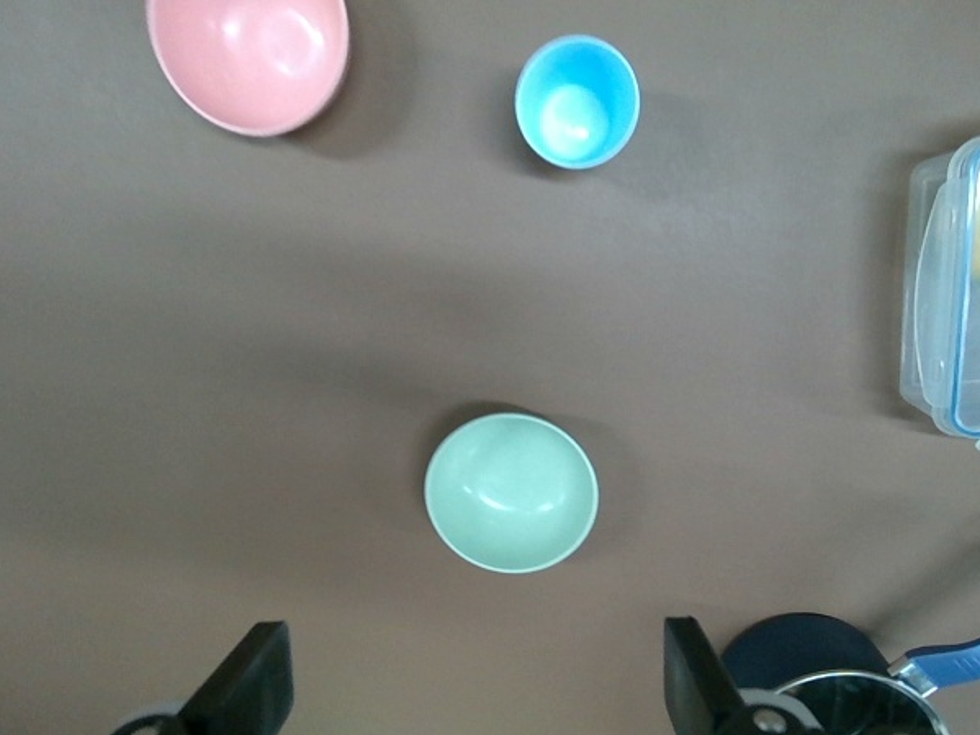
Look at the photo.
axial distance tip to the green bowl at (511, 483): 37.4 centimeters
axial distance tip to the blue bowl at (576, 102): 33.0 centimeters
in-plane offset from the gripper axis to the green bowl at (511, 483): Right 0.6 centimeters, then down 5.9 centimeters
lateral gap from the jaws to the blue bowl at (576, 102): Right 5.5 centimeters
